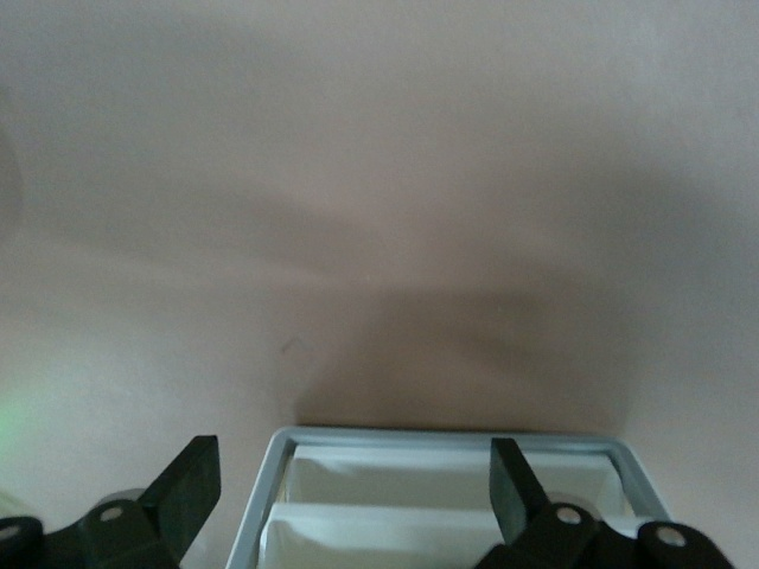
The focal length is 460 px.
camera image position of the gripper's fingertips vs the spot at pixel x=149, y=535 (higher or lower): higher
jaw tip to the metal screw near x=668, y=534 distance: 3.9 inches
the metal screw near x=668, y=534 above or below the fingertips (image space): below
